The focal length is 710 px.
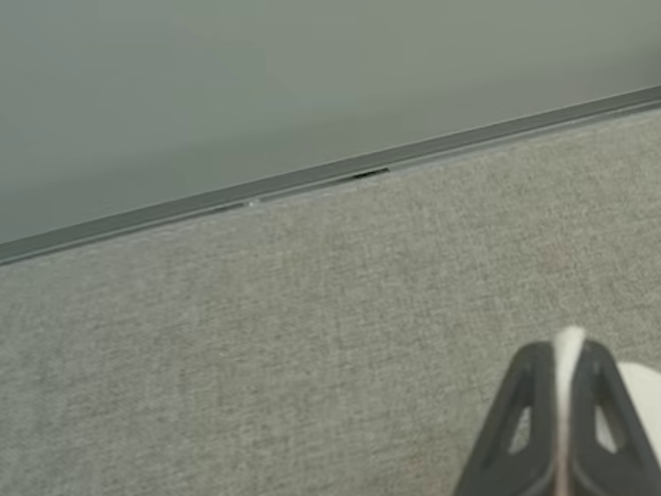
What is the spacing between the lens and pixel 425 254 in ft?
0.512

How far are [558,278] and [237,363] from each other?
6.8 centimetres

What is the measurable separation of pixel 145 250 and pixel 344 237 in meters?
0.048

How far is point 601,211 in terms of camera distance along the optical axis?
15.2cm

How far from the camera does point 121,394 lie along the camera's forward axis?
0.497 feet

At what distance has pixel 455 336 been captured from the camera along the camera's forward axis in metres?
0.139

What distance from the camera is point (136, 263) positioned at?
0.588ft

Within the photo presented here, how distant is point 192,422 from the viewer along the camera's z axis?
142 mm

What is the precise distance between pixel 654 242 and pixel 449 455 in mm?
65

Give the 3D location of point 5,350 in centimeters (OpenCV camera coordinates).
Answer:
(-6.7, 2.2, 16.9)

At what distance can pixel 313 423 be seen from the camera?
135 millimetres

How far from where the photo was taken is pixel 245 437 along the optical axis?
0.448 ft

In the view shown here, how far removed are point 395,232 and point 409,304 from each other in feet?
0.074

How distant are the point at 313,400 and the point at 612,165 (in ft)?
0.293

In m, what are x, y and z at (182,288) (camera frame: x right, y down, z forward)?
(-0.031, 0.009, 0.168)

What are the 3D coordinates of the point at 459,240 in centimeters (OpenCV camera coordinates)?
(2.8, -0.2, 15.7)

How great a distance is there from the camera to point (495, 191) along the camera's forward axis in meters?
0.165
